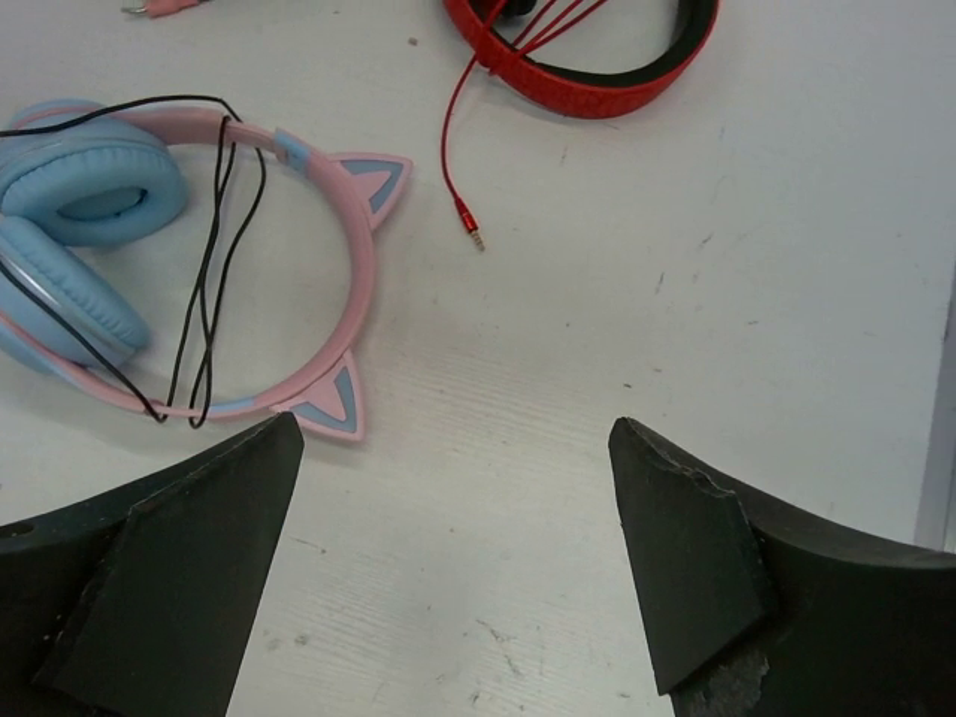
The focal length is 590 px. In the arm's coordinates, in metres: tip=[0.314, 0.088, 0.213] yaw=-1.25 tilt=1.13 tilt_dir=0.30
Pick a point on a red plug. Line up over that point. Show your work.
Red plug: at (475, 232)
Going straight down, the gripper lands at: (450, 475)
Gap right in the image ≈ 0.013 m
Gap up in the image ≈ 0.149 m
Image right, in the arm's axes = (cos(yaw), sin(yaw)) = (cos(-1.25), sin(-1.25)) = (0.315, -0.949)
Image up, in the arm's axes = (-sin(yaw), cos(yaw)) = (0.949, 0.315)
Move = gap right × image right + gap up × image up = 0.013 × (0.315, -0.949) + 0.149 × (0.949, 0.315) = (0.145, 0.035) m
Goal = tip + move = (0.314, 0.088) + (0.145, 0.035) = (0.459, 0.123) m
Length of the move = √(0.145² + 0.035²) = 0.149 m
Lined up before the move (within 0.02 m)? 0.149 ≥ 0.02, so no
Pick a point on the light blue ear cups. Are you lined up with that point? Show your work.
Light blue ear cups: at (75, 224)
Going straight down, the gripper lands at: (450, 475)
Gap right in the image ≈ -0.207 m
Gap up in the image ≈ 0.129 m
Image right, in the arm's axes = (cos(yaw), sin(yaw)) = (cos(-1.25), sin(-1.25)) = (0.315, -0.949)
Image up, in the arm's axes = (-sin(yaw), cos(yaw)) = (0.949, 0.315)
Move = gap right × image right + gap up × image up = -0.207 × (0.315, -0.949) + 0.129 × (0.949, 0.315) = (0.057, 0.237) m
Goal = tip + move = (0.314, 0.088) + (0.057, 0.237) = (0.371, 0.325) m
Length of the move = √(0.057² + 0.237²) = 0.244 m
Lined up (within 0.02 m)? 0.244 ≥ 0.02, so no
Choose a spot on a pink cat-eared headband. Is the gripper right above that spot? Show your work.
Pink cat-eared headband: at (362, 284)
Going straight down, the gripper lands at: (450, 475)
Gap right in the image ≈ -0.052 m
Gap up in the image ≈ 0.106 m
Image right, in the arm's axes = (cos(yaw), sin(yaw)) = (cos(-1.25), sin(-1.25)) = (0.315, -0.949)
Image up, in the arm's axes = (-sin(yaw), cos(yaw)) = (0.949, 0.315)
Move = gap right × image right + gap up × image up = -0.052 × (0.315, -0.949) + 0.106 × (0.949, 0.315) = (0.084, 0.083) m
Goal = tip + move = (0.314, 0.088) + (0.084, 0.083) = (0.398, 0.171) m
Length of the move = √(0.084² + 0.083²) = 0.118 m
Lined up (within 0.02 m)? 0.118 ≥ 0.02, so no
